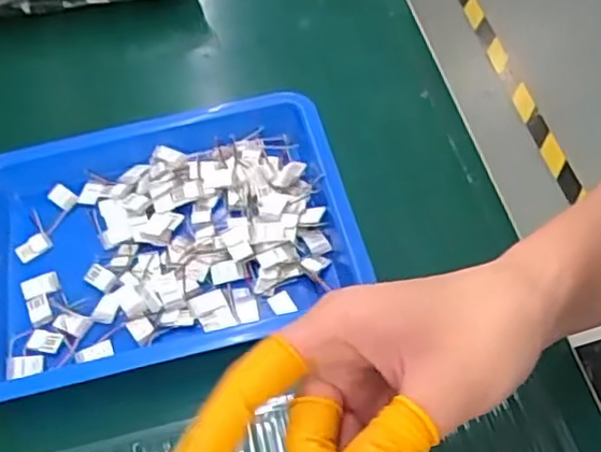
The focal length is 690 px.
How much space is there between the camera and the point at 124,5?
550 millimetres

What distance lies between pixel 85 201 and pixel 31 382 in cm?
13.2

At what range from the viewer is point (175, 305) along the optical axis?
370mm

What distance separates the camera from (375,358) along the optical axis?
0.748ft

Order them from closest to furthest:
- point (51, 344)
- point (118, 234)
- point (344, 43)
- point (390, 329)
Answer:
1. point (390, 329)
2. point (51, 344)
3. point (118, 234)
4. point (344, 43)

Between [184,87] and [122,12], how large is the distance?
7.7 centimetres

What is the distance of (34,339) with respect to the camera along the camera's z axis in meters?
0.367

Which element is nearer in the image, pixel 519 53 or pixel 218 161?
pixel 218 161

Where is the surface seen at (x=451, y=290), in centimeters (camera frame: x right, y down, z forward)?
(5.3, 2.3, 23.9)

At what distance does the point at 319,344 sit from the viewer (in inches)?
8.95

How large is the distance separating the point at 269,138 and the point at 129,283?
13.1cm

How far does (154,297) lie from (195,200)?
2.81 inches

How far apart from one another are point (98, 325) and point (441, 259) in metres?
0.217

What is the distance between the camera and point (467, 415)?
223 mm

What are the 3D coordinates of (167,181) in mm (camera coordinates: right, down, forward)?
(-81, -27, 423)

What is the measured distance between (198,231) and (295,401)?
0.189m

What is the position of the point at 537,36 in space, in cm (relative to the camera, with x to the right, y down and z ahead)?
(89.6, -71.3, 265.2)

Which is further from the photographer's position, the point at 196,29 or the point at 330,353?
the point at 196,29

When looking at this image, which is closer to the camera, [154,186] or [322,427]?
[322,427]

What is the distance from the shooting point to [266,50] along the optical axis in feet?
1.746

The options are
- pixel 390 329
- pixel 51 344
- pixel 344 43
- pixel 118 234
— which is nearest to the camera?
pixel 390 329

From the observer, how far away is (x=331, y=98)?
0.501m

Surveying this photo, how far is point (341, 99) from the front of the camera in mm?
499
